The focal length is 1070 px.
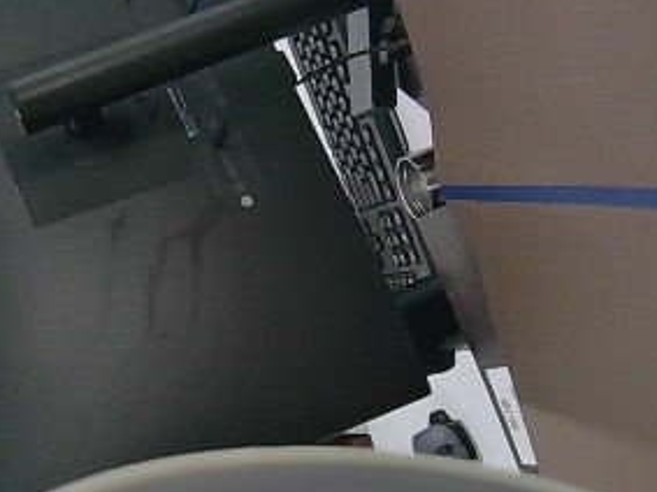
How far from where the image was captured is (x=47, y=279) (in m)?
0.71

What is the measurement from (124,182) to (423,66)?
224mm

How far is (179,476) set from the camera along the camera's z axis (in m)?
0.15

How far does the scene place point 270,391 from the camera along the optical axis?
733mm

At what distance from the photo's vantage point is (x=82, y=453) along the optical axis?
686mm

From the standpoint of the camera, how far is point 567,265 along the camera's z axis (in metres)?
0.60

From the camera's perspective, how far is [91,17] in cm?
79.2

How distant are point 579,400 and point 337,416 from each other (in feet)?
0.57

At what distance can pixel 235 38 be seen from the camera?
2.362 feet

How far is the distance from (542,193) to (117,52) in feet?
0.94

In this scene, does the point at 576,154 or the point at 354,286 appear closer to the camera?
the point at 576,154

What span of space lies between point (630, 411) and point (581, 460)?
0.08 metres

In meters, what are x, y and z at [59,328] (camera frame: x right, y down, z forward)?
(-0.180, 0.055, 0.706)

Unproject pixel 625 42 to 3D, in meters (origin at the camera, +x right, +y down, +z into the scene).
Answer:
(0.128, -0.087, 0.492)

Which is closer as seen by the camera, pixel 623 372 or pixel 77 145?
pixel 623 372

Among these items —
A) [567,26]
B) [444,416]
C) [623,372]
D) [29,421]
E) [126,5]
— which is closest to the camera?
[567,26]

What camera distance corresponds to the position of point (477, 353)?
848 mm

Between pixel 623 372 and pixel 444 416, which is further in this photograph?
pixel 444 416

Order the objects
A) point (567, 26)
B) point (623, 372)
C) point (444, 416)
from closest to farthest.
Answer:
point (567, 26) < point (623, 372) < point (444, 416)

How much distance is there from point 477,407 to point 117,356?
465 mm

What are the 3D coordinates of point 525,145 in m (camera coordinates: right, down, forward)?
(0.105, -0.053, 0.596)

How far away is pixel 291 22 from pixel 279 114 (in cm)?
8.6

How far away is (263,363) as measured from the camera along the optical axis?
2.421 ft
